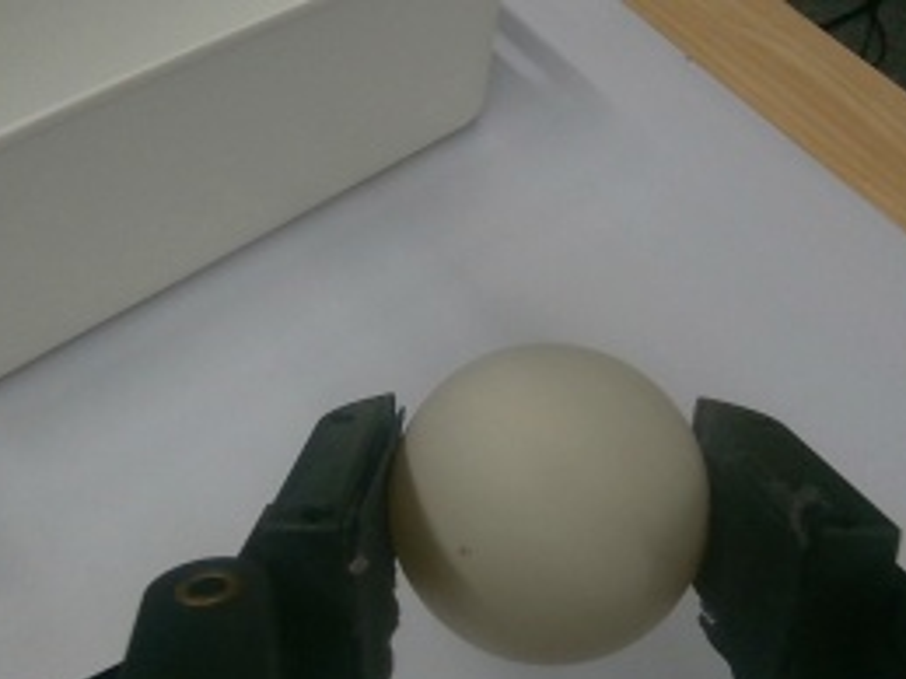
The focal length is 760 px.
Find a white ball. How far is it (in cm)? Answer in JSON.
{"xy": [547, 470], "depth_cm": 8.5}
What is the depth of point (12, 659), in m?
0.23
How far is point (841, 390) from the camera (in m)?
0.28
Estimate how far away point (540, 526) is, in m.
0.08
